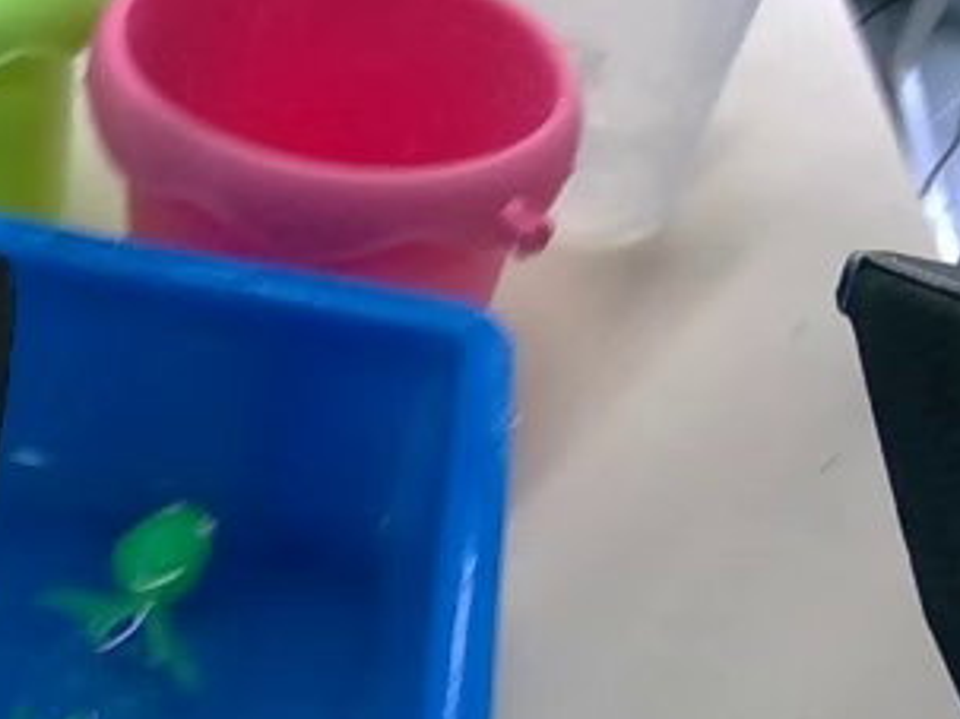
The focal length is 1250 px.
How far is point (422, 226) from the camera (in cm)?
24.6
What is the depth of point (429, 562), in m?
0.206
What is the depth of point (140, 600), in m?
0.249
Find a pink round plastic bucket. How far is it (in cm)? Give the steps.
Position in the image: (270, 159)
Edge pixels: (90, 62), (575, 154)
Apparent size = √((575 − 90)² + (154 − 62)²) = 494 px
Actual size ≈ 10.4 cm
Depth = focal length × actual size ÷ apparent size = 1250 × 10.4 ÷ 494 = 26.3 cm
